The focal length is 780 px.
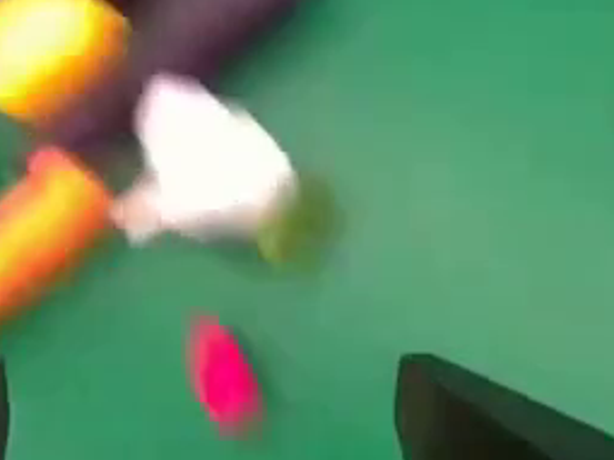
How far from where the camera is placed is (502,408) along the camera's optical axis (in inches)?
3.45

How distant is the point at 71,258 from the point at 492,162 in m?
0.179

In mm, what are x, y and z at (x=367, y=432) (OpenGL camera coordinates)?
(22, -79, -312)

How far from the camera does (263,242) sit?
1.070 ft

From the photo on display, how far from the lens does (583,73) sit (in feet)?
1.085

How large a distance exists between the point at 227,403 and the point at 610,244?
0.154 metres

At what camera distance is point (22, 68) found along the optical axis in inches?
12.73

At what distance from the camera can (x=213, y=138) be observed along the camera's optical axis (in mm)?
312

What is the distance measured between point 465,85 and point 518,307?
0.300 ft

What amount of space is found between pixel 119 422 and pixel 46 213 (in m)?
0.096

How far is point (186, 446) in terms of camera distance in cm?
32.1

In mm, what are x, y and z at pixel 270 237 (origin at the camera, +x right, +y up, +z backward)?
(-16, -3, -323)

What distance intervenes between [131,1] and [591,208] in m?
0.207

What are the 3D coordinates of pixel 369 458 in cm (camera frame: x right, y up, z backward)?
(2.3, -8.8, -31.0)

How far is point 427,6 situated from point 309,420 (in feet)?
0.587

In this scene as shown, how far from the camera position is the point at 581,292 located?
1.025ft

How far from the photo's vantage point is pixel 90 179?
327 mm

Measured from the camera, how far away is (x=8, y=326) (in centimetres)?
34.5
